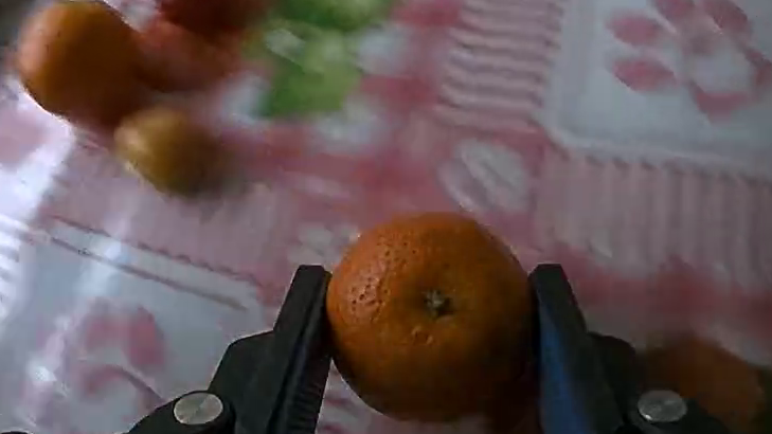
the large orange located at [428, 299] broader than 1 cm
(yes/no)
Yes.

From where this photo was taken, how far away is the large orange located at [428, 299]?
Roughly 0.096 m.

